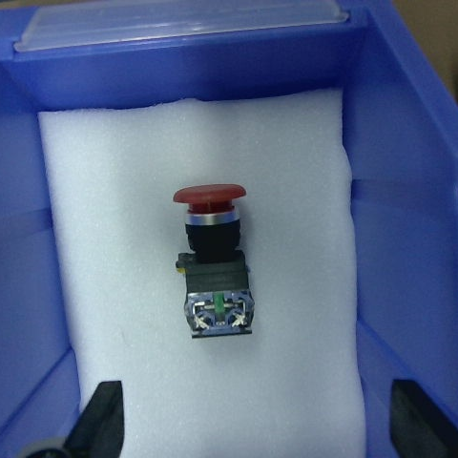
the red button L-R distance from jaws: left: 0.9in
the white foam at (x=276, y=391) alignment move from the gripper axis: right: 0.7in and down: 2.2in
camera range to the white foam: 10.8in
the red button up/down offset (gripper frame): up: 2.6in
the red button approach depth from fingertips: 2.7in
